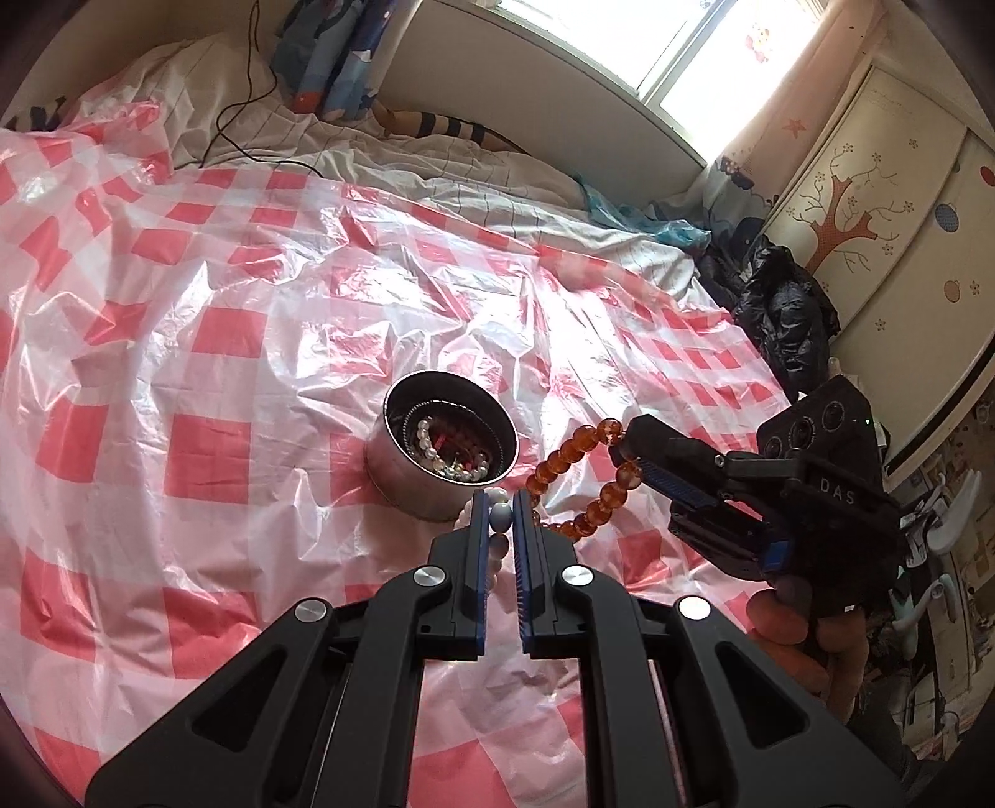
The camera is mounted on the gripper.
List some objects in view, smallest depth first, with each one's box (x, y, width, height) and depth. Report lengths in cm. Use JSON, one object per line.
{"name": "pearl bracelet", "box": [412, 416, 79, 66], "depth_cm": 26.9}
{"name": "black puffer jacket", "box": [733, 236, 107, 167], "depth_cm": 78.5}
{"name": "teal plastic bag", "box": [574, 177, 137, 80], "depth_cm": 102.2}

